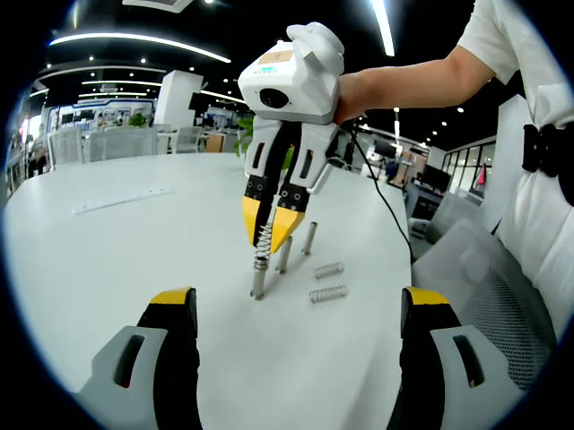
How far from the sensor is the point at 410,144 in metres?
5.35

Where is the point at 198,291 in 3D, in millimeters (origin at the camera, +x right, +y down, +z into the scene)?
(-112, 96, 188)

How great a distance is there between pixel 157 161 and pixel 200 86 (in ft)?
19.32

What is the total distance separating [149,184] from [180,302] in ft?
1.73

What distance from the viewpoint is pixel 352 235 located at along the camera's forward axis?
17.21 inches

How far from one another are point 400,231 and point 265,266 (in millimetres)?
496

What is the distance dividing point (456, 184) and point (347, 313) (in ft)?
18.16

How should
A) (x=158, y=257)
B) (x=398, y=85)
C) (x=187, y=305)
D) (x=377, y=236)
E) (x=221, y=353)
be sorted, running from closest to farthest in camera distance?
(x=187, y=305), (x=221, y=353), (x=398, y=85), (x=158, y=257), (x=377, y=236)

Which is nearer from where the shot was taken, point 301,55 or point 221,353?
point 301,55

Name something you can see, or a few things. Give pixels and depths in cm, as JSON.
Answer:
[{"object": "spring", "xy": [265, 238], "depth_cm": 17.6}]

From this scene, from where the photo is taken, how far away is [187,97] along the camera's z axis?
4.41 metres

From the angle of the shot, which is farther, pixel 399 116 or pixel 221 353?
pixel 399 116

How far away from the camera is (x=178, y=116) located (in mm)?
4435

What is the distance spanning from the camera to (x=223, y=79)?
4.74 metres

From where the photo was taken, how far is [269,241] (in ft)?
0.57

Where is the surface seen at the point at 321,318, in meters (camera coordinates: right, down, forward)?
(0.032, 0.128, 0.196)

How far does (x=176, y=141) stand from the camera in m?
2.41

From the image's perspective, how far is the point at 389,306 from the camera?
8.92 inches
